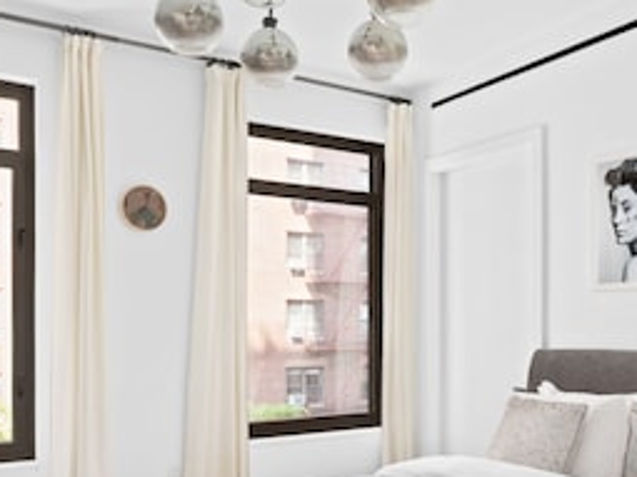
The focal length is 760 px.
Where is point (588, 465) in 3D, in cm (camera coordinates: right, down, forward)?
(115, 97, 309)

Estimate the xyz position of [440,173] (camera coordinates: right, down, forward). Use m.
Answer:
(0.83, -0.42, 5.15)

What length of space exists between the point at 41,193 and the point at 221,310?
3.67 ft

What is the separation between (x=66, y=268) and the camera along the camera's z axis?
3.97m

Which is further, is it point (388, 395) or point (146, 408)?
point (388, 395)

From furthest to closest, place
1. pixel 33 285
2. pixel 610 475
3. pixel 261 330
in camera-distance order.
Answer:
pixel 261 330
pixel 33 285
pixel 610 475

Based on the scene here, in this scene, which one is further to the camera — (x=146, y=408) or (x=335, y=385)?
(x=335, y=385)

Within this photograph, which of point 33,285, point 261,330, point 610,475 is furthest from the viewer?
point 261,330

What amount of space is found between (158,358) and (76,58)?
162 centimetres

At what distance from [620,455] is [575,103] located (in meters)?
1.92

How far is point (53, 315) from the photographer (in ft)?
13.0

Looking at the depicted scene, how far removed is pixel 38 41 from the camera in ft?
13.6

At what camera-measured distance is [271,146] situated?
16.2 feet

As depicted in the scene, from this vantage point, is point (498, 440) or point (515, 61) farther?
point (515, 61)

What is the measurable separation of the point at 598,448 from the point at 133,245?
103 inches

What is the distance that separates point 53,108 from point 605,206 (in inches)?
114

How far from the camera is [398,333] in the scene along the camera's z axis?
5.06m

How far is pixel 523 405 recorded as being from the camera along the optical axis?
339cm

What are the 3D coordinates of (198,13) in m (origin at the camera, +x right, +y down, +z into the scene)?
(-0.35, -0.65, 2.38)

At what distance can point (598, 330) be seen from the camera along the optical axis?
3.84 metres

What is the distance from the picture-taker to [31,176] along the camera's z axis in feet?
13.5

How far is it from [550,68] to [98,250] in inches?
103

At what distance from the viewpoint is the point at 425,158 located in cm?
524
